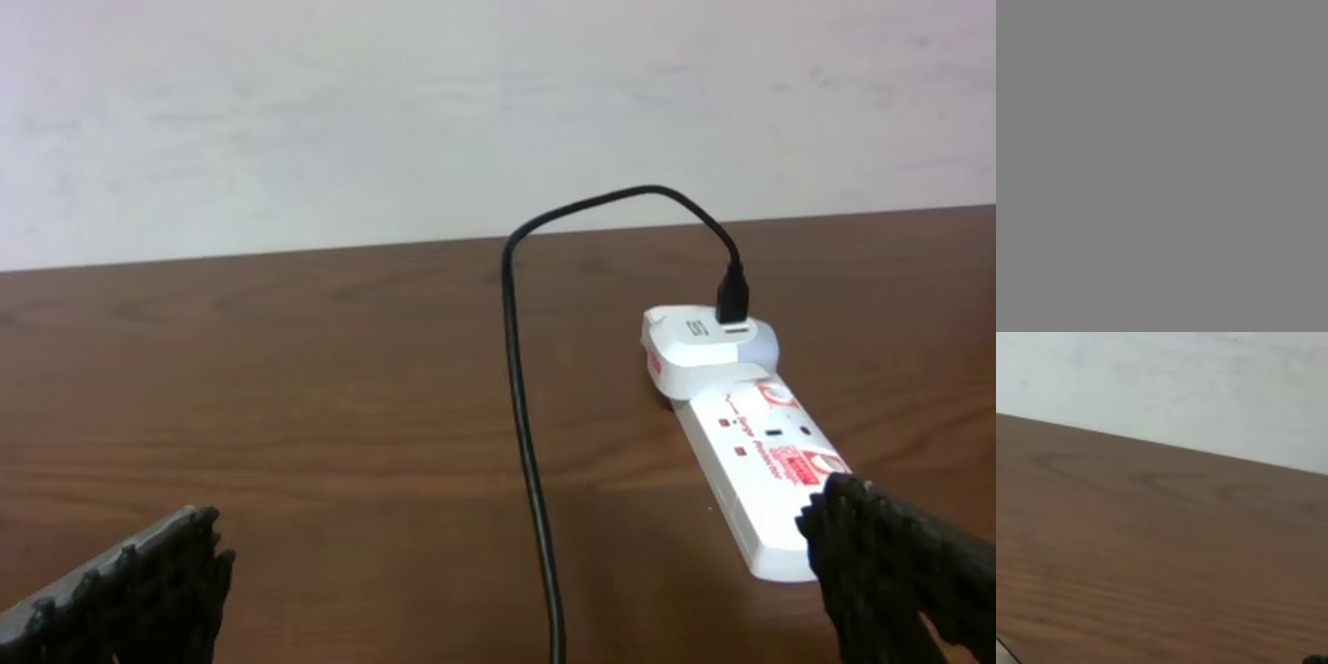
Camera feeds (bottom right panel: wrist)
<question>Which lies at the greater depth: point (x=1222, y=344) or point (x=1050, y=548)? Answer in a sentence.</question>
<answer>I'd go with point (x=1222, y=344).</answer>
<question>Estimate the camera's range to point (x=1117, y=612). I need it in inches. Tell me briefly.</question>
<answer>Approximately 14.4 inches.</answer>
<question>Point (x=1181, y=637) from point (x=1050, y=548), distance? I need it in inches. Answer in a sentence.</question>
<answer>I get 4.7 inches.</answer>
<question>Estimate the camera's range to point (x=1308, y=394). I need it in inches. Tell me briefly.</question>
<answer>Around 26.5 inches.</answer>
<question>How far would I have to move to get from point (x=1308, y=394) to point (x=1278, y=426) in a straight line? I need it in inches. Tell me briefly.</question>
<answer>~2.0 inches</answer>
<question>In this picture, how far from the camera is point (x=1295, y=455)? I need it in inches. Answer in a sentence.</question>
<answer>The depth is 28.3 inches.</answer>
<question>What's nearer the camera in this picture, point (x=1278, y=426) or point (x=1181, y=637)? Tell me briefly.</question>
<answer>Should be point (x=1181, y=637).</answer>
